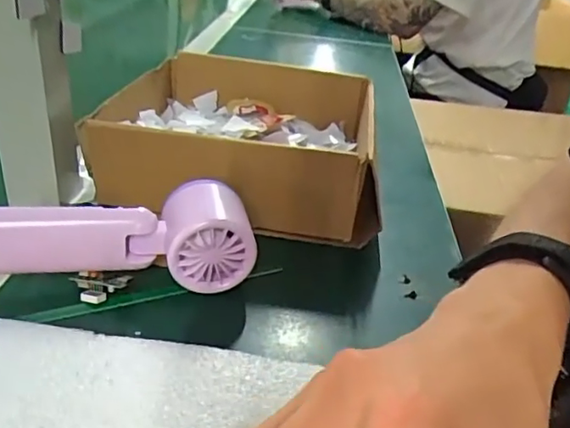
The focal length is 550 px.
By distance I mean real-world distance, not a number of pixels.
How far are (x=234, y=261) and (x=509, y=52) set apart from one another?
1.022 m

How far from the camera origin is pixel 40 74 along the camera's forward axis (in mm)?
363

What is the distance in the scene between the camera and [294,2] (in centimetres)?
121.9

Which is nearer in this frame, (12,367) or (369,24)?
(12,367)

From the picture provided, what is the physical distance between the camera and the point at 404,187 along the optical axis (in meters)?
0.500

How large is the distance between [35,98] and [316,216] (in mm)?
211

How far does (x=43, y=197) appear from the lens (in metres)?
0.408

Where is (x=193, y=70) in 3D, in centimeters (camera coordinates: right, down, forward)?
(-9.1, -14.4, 55.2)

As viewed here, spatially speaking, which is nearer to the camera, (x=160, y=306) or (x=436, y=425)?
(x=436, y=425)

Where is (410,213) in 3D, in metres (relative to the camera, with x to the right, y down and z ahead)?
(0.105, 0.000, 0.464)

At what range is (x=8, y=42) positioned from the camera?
0.347 metres

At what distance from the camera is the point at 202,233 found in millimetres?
329

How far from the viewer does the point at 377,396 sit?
0.160 m

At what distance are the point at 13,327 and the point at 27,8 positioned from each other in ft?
0.633

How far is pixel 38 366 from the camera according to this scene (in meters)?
0.274

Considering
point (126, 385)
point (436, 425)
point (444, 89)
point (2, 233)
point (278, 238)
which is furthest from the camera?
point (444, 89)

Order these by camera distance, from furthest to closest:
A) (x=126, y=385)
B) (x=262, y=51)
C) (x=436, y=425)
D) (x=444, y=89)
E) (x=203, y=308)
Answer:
(x=444, y=89)
(x=262, y=51)
(x=203, y=308)
(x=126, y=385)
(x=436, y=425)

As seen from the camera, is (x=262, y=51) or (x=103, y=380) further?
(x=262, y=51)

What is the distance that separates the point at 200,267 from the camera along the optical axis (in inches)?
13.37

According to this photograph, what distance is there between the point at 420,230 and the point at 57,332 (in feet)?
0.909

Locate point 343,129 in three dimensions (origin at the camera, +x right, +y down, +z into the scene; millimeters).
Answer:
(58, -84, 553)

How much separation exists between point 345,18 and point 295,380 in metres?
0.971

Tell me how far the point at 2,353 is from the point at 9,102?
0.588ft
